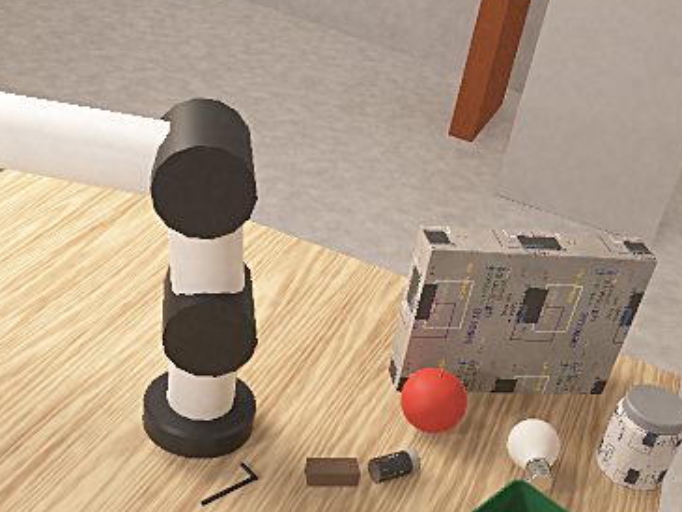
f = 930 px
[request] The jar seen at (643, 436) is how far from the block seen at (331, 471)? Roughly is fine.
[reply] My estimate is 33 centimeters.
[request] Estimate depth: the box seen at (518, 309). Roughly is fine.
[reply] Approximately 106 centimeters.
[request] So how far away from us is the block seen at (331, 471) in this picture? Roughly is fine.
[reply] The block seen at (331, 471) sits about 94 centimeters away.
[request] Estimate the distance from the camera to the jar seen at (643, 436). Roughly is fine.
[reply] 97 centimeters from the camera.
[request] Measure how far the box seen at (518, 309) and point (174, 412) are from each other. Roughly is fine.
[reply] Close to 40 centimeters.
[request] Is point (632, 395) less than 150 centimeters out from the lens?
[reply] yes
